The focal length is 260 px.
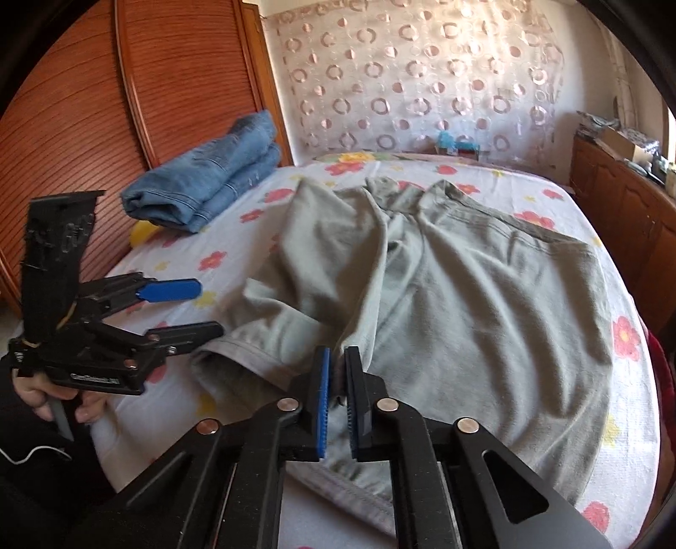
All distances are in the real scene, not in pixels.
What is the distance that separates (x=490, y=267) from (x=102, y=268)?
1.026 metres

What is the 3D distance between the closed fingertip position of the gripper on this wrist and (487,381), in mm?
112

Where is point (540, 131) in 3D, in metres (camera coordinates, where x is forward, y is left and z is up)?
(1.152, -1.307, 1.082)

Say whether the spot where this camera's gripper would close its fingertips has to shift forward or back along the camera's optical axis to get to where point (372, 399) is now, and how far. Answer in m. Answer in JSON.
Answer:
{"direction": "back", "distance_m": 0.040}

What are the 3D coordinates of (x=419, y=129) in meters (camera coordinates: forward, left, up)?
(1.515, -0.553, 1.118)

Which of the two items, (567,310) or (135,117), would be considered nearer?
(567,310)

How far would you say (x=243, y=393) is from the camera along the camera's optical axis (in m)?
0.182

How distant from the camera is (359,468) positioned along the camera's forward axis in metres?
0.136

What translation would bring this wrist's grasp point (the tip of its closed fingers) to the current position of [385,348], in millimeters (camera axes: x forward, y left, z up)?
(66, -35, 3)

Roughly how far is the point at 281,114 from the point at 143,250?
1.824 m

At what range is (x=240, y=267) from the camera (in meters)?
0.315

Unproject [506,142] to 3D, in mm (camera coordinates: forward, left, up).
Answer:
(1314, -1098, 1015)

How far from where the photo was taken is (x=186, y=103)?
0.796m

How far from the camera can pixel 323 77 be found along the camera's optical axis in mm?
1440

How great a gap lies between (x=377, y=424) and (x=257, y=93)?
1612mm

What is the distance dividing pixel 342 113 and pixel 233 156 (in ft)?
5.238

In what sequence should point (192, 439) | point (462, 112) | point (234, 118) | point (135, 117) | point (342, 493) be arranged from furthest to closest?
point (462, 112) > point (234, 118) > point (135, 117) > point (342, 493) > point (192, 439)

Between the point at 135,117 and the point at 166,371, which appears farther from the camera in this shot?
the point at 135,117

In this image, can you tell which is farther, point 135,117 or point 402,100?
point 402,100

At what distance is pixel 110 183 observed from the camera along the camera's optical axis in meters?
0.642

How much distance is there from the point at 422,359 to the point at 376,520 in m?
0.113

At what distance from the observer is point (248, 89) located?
1075 mm

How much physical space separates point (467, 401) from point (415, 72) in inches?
74.85

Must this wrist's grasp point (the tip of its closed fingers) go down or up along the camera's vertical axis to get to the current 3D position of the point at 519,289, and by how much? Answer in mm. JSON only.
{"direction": "up", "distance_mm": 47}

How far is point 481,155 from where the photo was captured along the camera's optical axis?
57.25 inches

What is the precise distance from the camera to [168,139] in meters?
0.786

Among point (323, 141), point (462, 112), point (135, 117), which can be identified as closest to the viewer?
point (135, 117)
